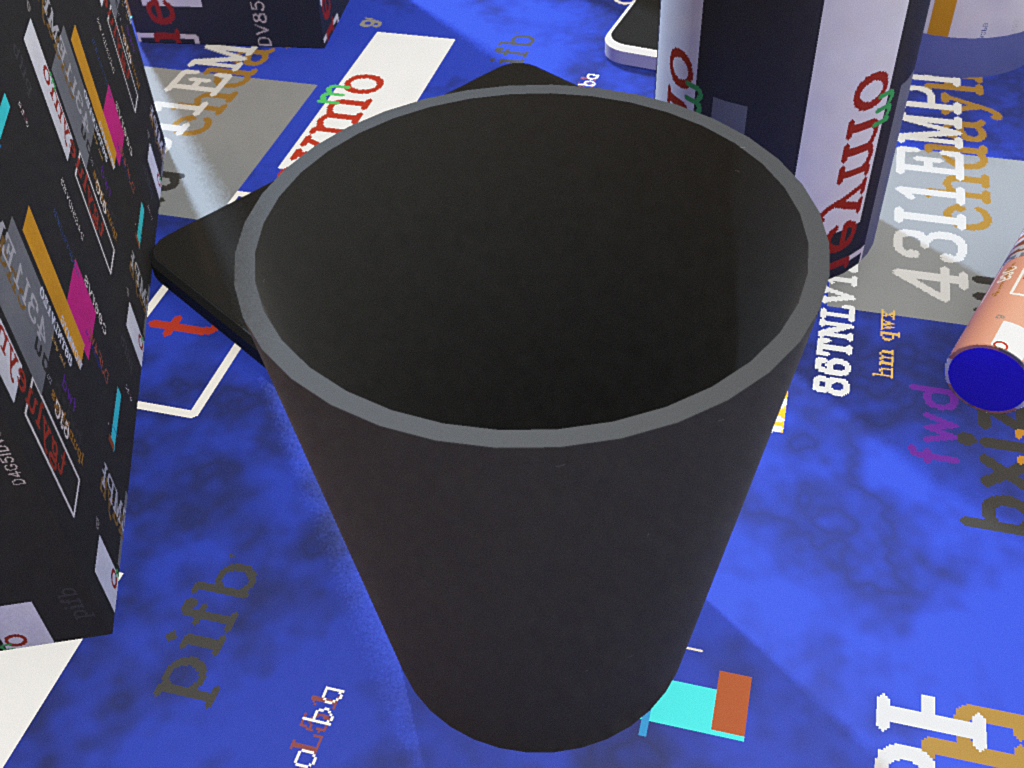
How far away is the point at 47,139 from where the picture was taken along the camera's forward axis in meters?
0.242

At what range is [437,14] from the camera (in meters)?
0.444

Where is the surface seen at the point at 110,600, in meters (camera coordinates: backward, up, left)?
(-0.241, -0.046, 0.086)

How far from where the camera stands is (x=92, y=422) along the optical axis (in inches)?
9.70

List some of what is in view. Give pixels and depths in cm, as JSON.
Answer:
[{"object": "cup", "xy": [534, 325], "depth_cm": 22.8}]

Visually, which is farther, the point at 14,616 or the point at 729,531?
the point at 14,616

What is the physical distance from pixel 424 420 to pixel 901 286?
0.213 metres

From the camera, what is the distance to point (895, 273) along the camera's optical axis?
0.319 meters

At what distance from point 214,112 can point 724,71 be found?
20.1cm

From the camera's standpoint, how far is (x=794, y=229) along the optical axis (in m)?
0.173

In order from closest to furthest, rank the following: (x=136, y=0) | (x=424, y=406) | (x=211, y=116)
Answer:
(x=424, y=406) → (x=211, y=116) → (x=136, y=0)

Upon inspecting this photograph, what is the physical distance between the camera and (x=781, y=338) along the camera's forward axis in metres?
0.151

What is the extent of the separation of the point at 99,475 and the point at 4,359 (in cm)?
5.5

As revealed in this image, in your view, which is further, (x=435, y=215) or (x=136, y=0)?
(x=136, y=0)

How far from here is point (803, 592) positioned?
242 mm

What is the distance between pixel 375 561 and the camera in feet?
0.589

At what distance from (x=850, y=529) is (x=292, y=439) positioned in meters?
0.135

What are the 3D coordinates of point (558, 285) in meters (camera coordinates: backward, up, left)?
(-0.222, 0.019, -0.009)
